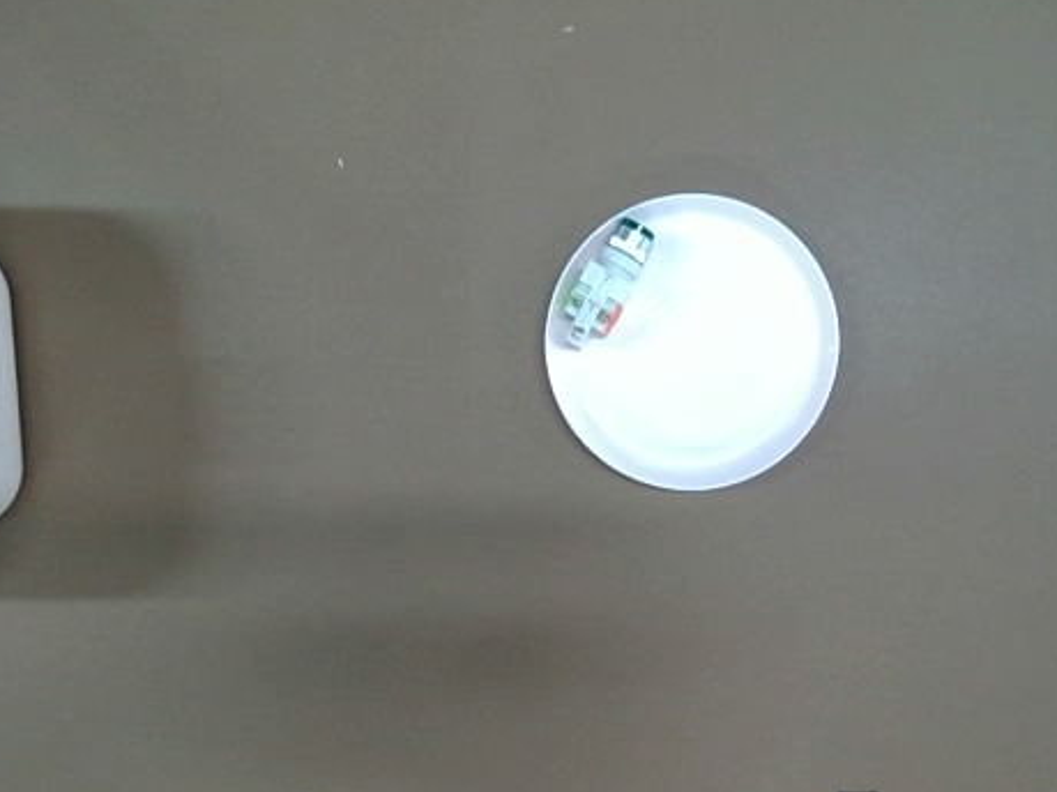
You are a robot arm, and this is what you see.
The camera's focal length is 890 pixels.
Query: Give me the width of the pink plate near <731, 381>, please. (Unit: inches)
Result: 7.4 inches
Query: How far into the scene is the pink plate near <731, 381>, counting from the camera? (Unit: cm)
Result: 57.9 centimeters
